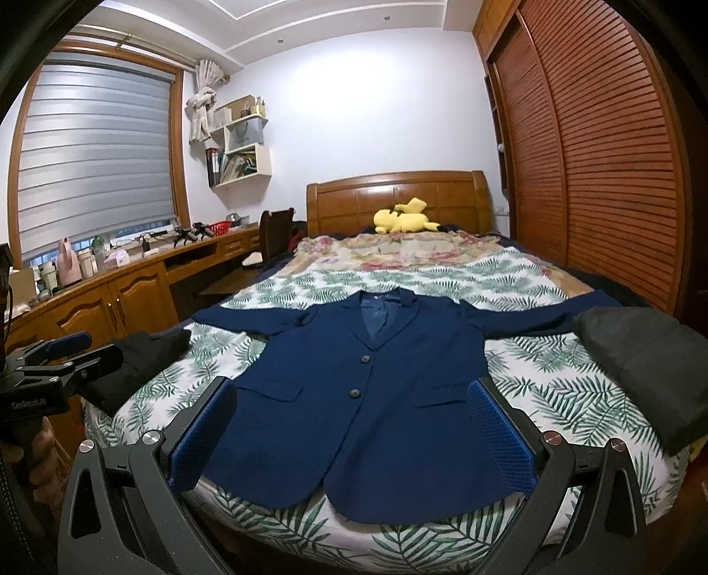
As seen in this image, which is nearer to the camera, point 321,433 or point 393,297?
point 321,433

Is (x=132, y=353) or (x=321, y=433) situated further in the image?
(x=132, y=353)

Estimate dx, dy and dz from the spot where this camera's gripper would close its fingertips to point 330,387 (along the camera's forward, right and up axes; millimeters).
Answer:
(303, -42, -104)

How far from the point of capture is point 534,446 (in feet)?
0.20

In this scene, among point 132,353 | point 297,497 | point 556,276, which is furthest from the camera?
point 556,276

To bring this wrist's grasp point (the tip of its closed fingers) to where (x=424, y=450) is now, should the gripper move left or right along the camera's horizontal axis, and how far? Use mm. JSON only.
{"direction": "right", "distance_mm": 81}

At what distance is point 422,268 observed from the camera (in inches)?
44.78

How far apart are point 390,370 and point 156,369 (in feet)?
1.65

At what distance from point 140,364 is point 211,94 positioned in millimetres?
2158

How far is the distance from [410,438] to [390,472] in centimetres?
6.1

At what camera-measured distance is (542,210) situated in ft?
3.65

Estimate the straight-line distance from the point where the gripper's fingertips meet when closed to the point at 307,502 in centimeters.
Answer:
21.3

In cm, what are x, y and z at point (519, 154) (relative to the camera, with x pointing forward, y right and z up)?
(125.1, 98.6, 88.1)

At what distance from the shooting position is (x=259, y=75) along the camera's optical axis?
175.5 centimetres

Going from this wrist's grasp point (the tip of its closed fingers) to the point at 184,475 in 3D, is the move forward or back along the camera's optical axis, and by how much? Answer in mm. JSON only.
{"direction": "back", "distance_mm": 68}

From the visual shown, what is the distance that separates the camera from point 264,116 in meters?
1.88

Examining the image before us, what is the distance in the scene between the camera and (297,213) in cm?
217.3

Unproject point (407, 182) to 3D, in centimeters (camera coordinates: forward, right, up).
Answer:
(187.6, 39.2, 88.6)

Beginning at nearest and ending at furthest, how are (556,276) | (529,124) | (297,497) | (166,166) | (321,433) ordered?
(297,497) < (321,433) < (556,276) < (529,124) < (166,166)

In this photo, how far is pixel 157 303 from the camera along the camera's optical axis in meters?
1.12

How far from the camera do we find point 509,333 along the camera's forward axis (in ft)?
1.69

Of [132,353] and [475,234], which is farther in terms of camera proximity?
[475,234]

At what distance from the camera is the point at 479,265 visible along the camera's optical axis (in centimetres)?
103.2

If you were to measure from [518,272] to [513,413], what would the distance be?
0.90 meters

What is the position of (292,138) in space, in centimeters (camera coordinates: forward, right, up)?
(195.5, -52.1, 136.2)

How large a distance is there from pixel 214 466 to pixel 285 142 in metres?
2.34

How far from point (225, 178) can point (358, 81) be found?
138.4 centimetres
